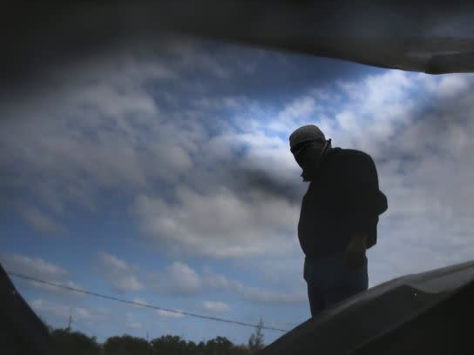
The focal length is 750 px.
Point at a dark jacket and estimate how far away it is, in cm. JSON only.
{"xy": [341, 204], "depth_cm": 451.3}
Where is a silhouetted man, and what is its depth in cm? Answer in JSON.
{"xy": [336, 216], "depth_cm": 451.7}
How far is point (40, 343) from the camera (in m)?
2.917
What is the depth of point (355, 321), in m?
3.845
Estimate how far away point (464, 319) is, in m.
2.575
